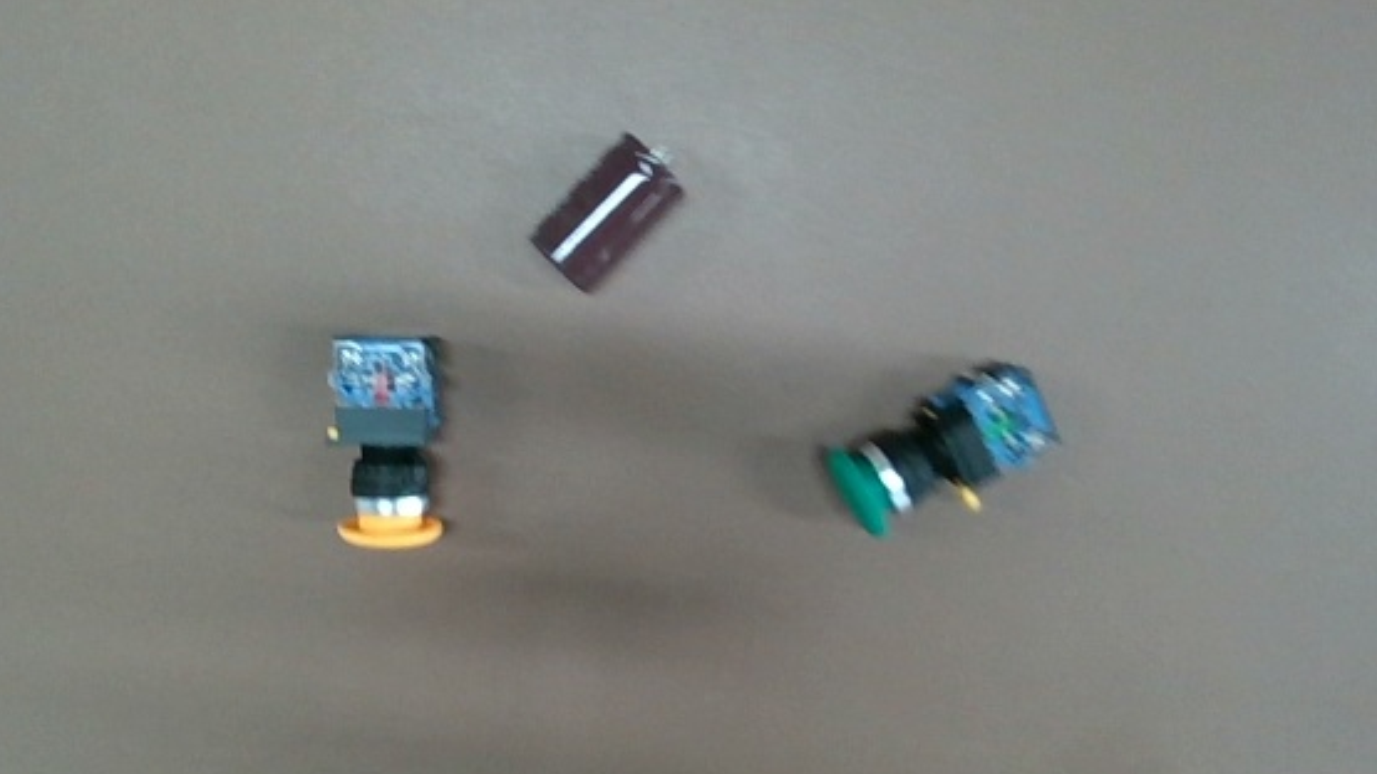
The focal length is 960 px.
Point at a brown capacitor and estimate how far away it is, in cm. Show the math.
Location: (628, 192)
Endpoints: (556, 267), (662, 155)
Apparent size = sqrt((662 - 556)**2 + (267 - 155)**2) = 154 px
True size ~ 5.3 cm
Distance from the camera = focal length * true size / apparent size = 960 * 5.3 / 154 = 33.0 cm
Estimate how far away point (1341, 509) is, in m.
0.391
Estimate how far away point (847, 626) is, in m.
0.402
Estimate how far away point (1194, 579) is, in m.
0.398
